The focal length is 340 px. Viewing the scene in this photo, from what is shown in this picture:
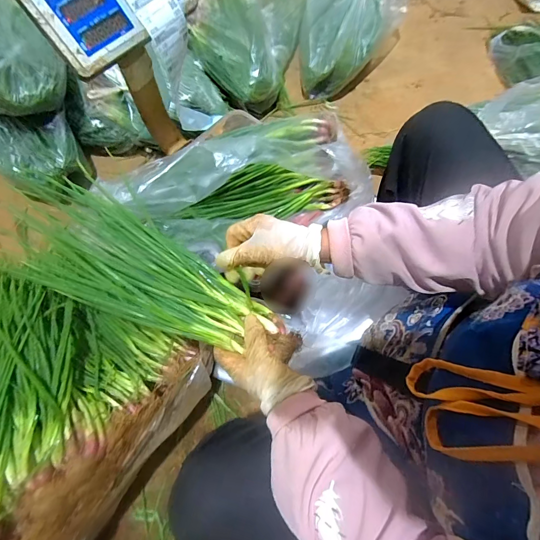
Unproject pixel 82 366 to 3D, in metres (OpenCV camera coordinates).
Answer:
(-0.307, 0.158, 0.543)

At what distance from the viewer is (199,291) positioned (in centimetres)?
42.9

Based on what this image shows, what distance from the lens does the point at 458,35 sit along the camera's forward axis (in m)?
1.17

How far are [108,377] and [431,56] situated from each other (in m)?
1.33

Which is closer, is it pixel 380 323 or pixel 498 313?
pixel 498 313

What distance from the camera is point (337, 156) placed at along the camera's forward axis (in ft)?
1.75

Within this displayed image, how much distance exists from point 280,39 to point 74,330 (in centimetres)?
99.9

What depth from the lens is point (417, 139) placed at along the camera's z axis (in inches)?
21.15

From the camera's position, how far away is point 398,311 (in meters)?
0.49

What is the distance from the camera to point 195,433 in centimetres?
75.6

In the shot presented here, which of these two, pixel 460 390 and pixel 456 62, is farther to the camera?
pixel 456 62

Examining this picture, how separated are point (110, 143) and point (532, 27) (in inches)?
53.22

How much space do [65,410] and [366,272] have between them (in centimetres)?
45.9

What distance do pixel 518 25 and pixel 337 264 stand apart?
1290 mm

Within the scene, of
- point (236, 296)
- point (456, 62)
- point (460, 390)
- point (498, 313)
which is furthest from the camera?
point (456, 62)

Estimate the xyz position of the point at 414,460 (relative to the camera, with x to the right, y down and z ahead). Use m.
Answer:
(0.148, 0.195, 0.346)

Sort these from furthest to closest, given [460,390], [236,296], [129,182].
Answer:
[129,182], [236,296], [460,390]

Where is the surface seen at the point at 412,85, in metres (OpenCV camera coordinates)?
(0.450, -0.585, 1.099)

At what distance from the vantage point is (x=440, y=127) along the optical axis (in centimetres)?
52.2

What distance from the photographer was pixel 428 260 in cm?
34.5

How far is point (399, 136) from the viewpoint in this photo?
540mm

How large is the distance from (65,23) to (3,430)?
577mm

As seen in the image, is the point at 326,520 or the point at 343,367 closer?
the point at 326,520
